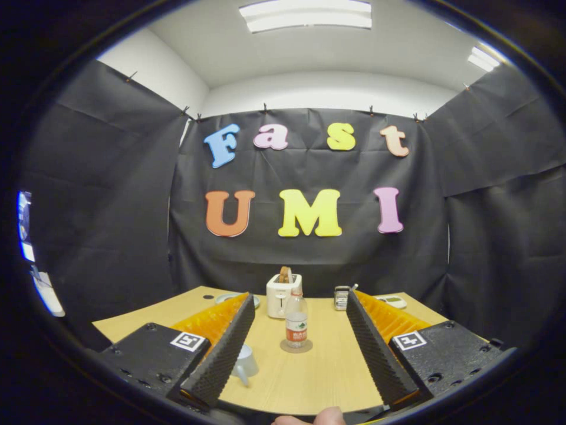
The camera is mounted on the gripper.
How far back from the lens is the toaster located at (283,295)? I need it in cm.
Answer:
66 cm.
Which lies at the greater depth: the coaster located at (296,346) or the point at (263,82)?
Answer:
The point at (263,82).
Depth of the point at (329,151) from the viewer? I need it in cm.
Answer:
115 cm.
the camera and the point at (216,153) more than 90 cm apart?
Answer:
Yes.
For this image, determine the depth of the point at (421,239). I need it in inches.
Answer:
35 in.
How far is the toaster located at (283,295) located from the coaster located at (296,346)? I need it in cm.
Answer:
25 cm.
